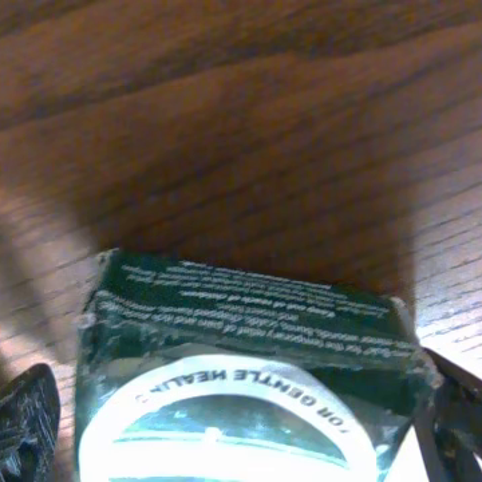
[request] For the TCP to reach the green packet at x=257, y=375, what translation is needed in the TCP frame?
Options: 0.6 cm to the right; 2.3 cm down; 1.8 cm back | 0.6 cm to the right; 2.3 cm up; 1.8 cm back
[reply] 0.6 cm to the right; 2.3 cm up; 1.8 cm back
